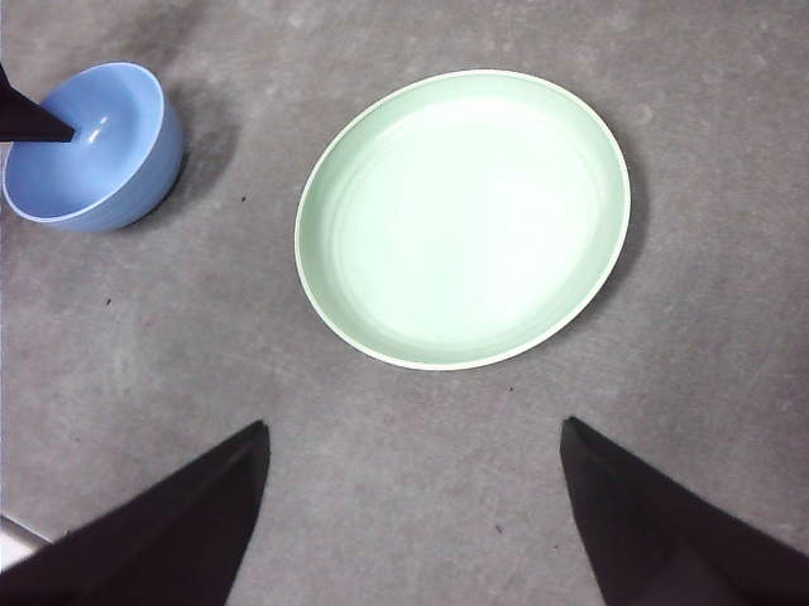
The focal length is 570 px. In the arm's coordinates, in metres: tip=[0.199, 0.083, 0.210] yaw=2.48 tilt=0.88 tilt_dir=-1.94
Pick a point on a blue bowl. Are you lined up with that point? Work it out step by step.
Blue bowl: at (96, 182)
Where the gripper would land if lowered vertically: (535, 522)
Gap right in the picture: about -0.312 m
Gap up in the picture: about 0.253 m
Picture right, in the arm's axes = (cos(yaw), sin(yaw)) = (cos(2.48), sin(2.48)) = (-0.789, 0.614)
Picture up, in the arm's axes = (-sin(yaw), cos(yaw)) = (-0.614, -0.789)
Move = gap right * picture right + gap up * picture up = -0.312 * (-0.789, 0.614) + 0.253 * (-0.614, -0.789) = (0.091, -0.391) m
Target = tip + move = (0.199, 0.083) + (0.091, -0.391) = (0.290, -0.308) m
Length of the move = sqrt(0.091^2 + (-0.391)^2) = 0.401 m
Lined up (within 0.02 m)? 0.401 >= 0.02, so no
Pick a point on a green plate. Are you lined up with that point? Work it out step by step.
Green plate: at (462, 221)
Where the gripper would land if lowered vertically: (535, 522)
Gap right in the picture: about -0.028 m
Gap up in the picture: about 0.175 m
Picture right, in the arm's axes = (cos(yaw), sin(yaw)) = (cos(2.48), sin(2.48)) = (-0.789, 0.614)
Picture up, in the arm's axes = (-sin(yaw), cos(yaw)) = (-0.614, -0.789)
Move = gap right * picture right + gap up * picture up = -0.028 * (-0.789, 0.614) + 0.175 * (-0.614, -0.789) = (-0.085, -0.155) m
Target = tip + move = (0.199, 0.083) + (-0.085, -0.155) = (0.114, -0.072) m
Length of the move = sqrt((-0.085)^2 + (-0.155)^2) = 0.177 m
Lined up (within 0.02 m)? 0.177 >= 0.02, so no
